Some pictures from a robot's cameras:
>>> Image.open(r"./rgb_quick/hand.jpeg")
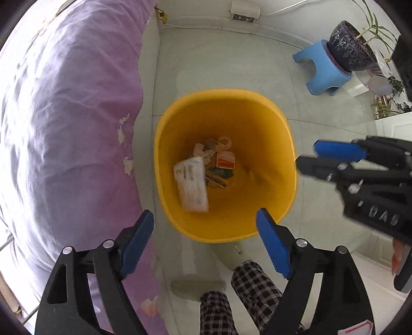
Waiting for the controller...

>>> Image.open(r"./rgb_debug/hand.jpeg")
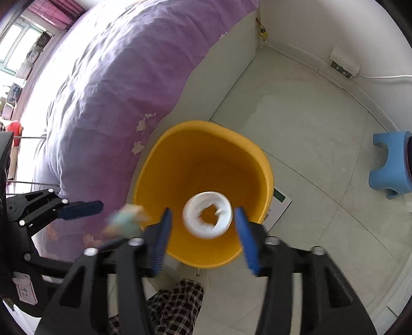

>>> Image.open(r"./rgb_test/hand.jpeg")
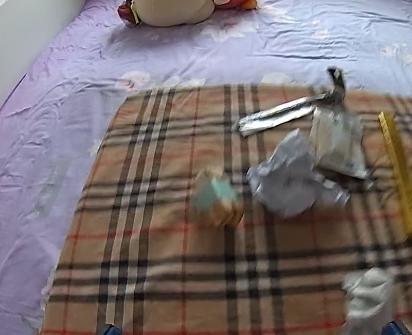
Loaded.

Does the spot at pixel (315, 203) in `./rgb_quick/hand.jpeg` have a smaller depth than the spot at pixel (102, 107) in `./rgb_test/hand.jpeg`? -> Yes.
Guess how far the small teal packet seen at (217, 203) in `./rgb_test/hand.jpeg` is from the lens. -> 0.241 m.
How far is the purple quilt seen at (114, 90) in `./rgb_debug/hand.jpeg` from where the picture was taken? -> 0.197 m.
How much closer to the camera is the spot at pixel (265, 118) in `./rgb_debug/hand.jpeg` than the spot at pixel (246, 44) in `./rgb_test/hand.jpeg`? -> 0.395 m.
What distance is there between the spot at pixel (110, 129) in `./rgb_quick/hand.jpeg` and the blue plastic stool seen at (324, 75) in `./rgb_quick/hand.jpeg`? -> 0.873 m.
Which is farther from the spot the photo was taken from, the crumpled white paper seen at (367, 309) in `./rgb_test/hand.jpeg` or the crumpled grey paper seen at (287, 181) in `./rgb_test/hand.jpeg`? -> The crumpled grey paper.
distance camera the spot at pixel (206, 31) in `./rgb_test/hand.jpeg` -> 1.092 m.
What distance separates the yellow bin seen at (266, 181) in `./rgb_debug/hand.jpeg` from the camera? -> 0.200 m.
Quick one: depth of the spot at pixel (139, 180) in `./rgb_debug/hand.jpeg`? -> 0.256 m.
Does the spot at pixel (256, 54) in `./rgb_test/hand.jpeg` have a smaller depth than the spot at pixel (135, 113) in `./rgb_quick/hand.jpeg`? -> No.
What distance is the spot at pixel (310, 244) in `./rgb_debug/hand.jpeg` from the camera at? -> 0.477 m.
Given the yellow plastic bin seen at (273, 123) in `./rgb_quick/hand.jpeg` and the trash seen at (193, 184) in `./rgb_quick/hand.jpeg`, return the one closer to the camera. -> The yellow plastic bin.
